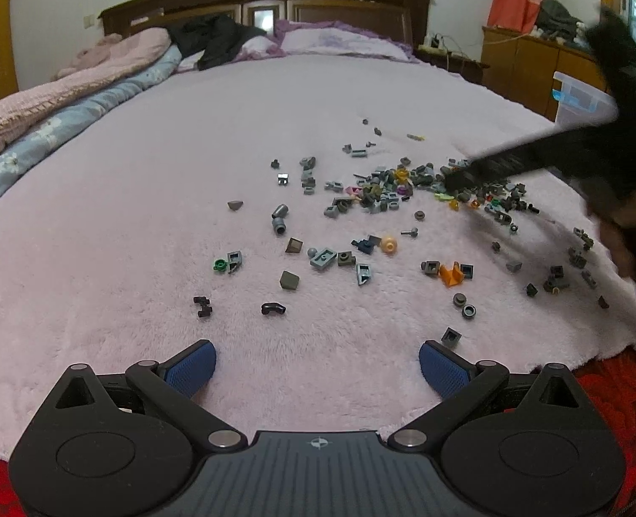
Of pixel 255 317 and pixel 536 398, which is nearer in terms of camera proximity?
pixel 536 398

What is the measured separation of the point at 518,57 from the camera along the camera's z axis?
4.543 ft

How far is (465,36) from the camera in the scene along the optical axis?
65.21 inches

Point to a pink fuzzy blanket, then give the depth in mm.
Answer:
(144, 234), 208 mm

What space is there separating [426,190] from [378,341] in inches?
6.40

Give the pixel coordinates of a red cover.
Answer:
(607, 386)

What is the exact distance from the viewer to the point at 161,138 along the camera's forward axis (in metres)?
0.377

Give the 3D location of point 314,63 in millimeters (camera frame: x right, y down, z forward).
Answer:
(-13, -724, 1007)

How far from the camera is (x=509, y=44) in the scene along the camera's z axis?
56.20 inches

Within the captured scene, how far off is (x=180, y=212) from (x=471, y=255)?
0.215 meters

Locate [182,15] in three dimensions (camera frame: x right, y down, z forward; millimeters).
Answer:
(-820, -1485, 1359)

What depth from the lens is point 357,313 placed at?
0.519 ft

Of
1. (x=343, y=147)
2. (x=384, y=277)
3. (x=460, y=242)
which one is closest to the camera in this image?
(x=384, y=277)

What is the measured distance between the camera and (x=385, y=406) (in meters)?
0.120

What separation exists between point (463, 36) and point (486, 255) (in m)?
2.351

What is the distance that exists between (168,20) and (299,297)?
6.902ft

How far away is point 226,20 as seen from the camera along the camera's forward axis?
1230mm

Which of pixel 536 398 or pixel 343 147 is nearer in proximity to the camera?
pixel 536 398

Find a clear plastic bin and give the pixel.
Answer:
(582, 97)

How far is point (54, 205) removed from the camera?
259mm
